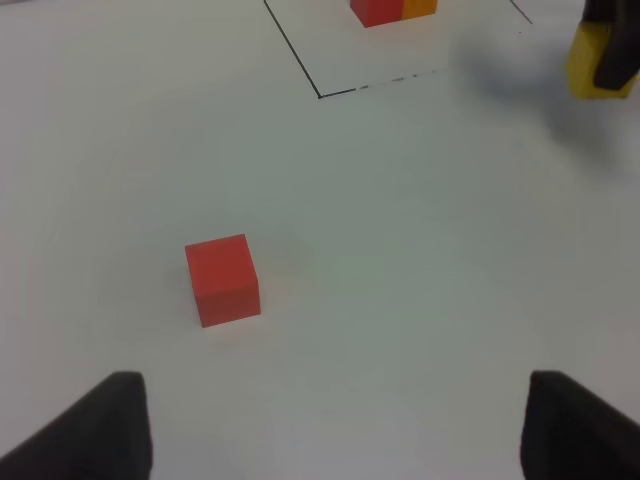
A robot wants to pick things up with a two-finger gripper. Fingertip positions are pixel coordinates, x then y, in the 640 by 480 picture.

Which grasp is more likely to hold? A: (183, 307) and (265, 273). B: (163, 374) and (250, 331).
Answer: A

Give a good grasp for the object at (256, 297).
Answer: [[178, 301], [270, 278]]

